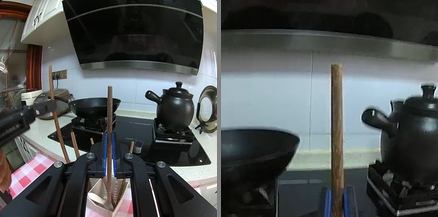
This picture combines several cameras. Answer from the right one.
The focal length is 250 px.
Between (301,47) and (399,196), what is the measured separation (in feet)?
1.549

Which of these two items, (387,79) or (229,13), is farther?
(387,79)

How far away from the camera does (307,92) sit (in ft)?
2.665

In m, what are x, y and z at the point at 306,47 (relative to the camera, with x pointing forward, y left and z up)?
(0.707, 0.066, 0.175)

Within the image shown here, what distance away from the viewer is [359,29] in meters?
0.692

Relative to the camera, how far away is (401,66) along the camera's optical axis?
2.836 ft

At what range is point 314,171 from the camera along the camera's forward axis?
2.466 feet

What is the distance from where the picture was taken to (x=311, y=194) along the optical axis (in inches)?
23.59

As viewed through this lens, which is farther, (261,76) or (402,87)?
(402,87)

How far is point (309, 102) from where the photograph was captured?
81.8 centimetres

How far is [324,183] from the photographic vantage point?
0.666 metres

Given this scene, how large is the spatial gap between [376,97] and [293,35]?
1.174ft

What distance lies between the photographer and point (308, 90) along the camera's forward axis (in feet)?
2.664

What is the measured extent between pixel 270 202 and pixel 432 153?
1.171 feet

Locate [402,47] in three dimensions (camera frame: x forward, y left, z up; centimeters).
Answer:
(74.6, -22.3, 19.3)

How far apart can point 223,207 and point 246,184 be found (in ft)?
0.246

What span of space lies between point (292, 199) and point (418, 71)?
627 mm

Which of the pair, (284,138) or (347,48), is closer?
(284,138)

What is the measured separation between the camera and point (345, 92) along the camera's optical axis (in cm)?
83.8

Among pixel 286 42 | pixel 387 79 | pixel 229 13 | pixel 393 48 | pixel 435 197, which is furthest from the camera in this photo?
pixel 387 79

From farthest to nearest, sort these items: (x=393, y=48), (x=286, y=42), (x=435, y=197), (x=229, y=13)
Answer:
(x=393, y=48), (x=286, y=42), (x=229, y=13), (x=435, y=197)

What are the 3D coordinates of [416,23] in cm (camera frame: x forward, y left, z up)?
(69.7, -25.5, 26.0)

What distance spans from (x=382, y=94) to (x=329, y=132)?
0.225 meters
